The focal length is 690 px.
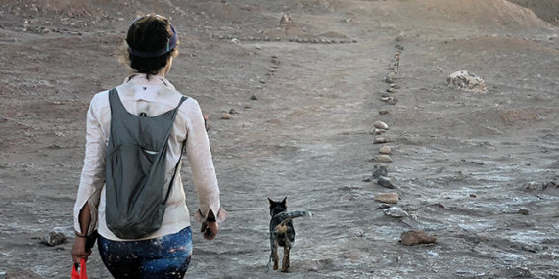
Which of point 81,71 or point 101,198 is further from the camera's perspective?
point 81,71

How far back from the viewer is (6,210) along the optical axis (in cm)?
623

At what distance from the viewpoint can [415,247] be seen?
5.25 metres

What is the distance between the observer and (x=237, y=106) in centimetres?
1266

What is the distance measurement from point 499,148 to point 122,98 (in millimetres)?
8192

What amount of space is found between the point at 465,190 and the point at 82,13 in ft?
57.8

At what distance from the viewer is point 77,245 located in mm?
2574

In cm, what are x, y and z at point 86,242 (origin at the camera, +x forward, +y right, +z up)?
(258, -72, -38)

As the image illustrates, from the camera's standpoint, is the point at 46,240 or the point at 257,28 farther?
the point at 257,28

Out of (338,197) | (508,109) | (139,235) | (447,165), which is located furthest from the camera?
(508,109)

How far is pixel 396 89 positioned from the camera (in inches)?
565

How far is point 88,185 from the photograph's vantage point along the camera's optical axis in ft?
8.36

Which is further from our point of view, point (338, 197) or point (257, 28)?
point (257, 28)

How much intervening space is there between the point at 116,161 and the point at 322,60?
639 inches

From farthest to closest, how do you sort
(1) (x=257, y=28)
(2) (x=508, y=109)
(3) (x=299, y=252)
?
(1) (x=257, y=28) > (2) (x=508, y=109) > (3) (x=299, y=252)

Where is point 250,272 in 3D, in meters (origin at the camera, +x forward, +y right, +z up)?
(4.81, -0.20, -0.92)

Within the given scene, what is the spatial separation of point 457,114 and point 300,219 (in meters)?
6.59

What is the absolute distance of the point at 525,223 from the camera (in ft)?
19.7

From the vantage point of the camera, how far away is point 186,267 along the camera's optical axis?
263 centimetres

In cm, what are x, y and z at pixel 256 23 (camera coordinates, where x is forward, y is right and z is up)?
(2591, -89, 435)

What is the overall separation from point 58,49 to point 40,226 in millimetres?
10576

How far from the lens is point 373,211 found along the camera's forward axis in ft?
20.6

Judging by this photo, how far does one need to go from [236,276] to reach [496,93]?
10645 mm
